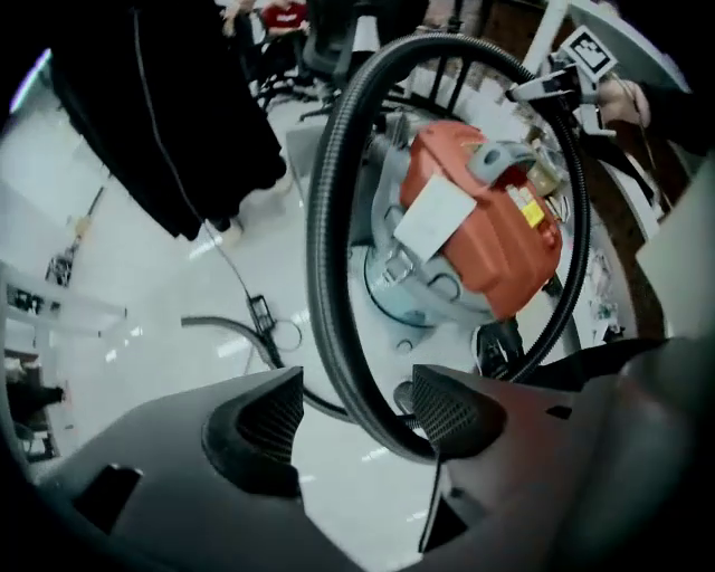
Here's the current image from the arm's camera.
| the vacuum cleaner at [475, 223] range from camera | 157 mm |
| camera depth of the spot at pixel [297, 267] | 584 mm |
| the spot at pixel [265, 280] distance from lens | 560 mm |
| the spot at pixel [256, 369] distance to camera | 475 mm |
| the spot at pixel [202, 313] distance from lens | 506 mm |
